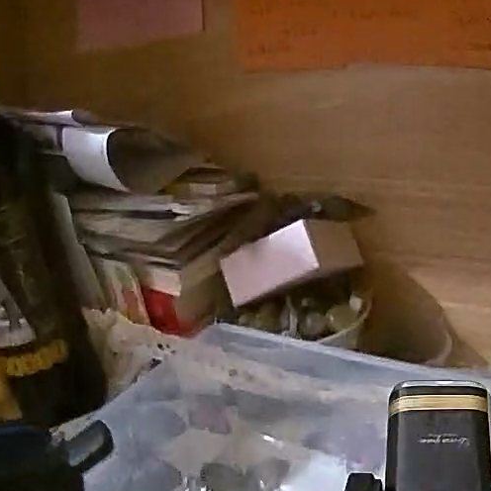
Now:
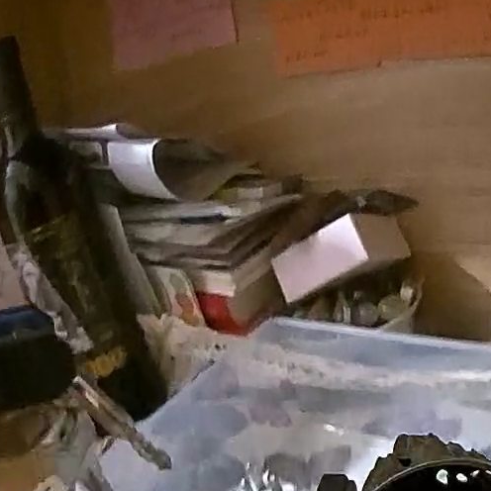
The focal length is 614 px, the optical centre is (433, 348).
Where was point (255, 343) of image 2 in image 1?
[198, 346]
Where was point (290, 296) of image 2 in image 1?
[237, 299]
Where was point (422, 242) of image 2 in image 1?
[374, 251]
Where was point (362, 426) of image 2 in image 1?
[302, 439]
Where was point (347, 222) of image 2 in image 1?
[300, 227]
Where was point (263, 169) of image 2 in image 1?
[218, 163]
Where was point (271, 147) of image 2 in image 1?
[228, 142]
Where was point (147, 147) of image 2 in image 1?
[102, 136]
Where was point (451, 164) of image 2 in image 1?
[411, 174]
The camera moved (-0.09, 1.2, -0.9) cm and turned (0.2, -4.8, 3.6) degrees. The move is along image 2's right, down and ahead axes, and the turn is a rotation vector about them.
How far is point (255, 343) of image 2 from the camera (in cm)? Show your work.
Same point in image 1: (198, 346)
Lens distortion: too large to triangulate
Depth ≈ 34.1 cm
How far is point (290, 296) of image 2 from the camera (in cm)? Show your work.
Same point in image 1: (237, 299)
Lens distortion: too large to triangulate
Depth ≈ 41.4 cm
